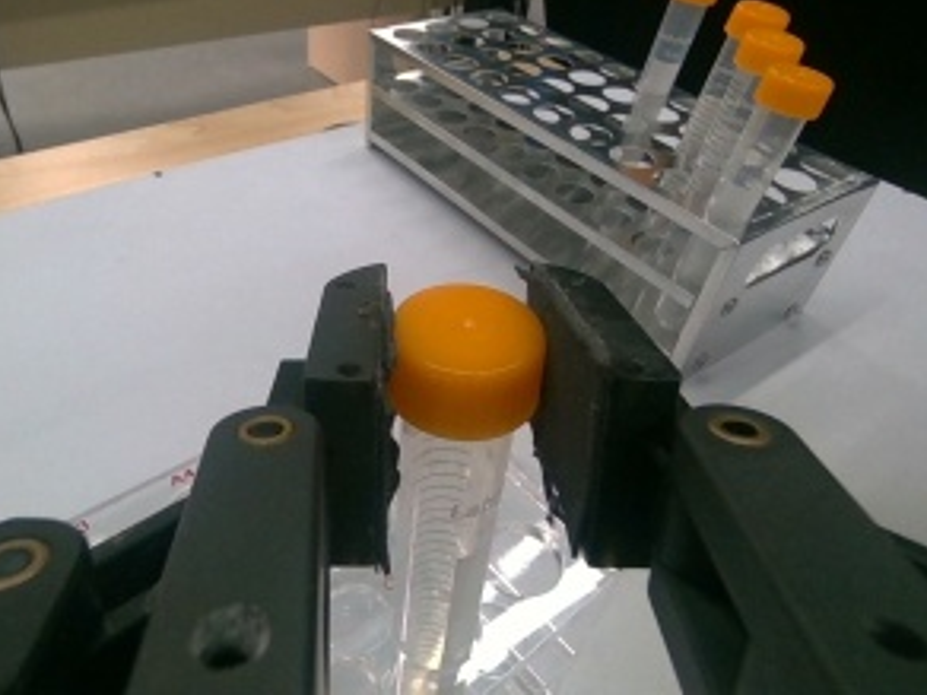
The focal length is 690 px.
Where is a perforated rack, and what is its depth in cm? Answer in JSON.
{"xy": [503, 99], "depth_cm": 32.8}
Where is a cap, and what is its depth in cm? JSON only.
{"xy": [795, 87], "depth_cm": 22.0}
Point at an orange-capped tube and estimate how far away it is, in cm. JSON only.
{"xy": [465, 385], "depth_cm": 9.0}
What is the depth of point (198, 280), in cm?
32.3
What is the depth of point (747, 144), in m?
0.24
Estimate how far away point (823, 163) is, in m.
0.30
